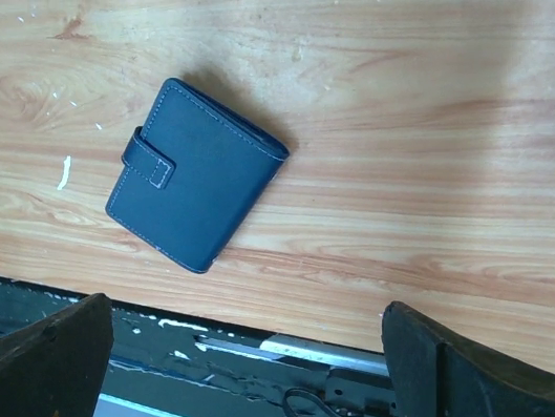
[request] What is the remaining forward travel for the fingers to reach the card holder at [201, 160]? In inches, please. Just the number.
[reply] 4.6
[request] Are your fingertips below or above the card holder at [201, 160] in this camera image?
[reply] below
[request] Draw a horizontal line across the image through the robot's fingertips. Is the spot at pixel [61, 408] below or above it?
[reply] below
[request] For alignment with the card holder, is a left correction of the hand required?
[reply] yes
